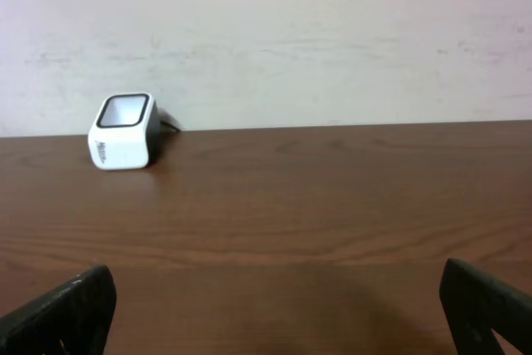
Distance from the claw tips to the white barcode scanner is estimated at 0.448 meters.
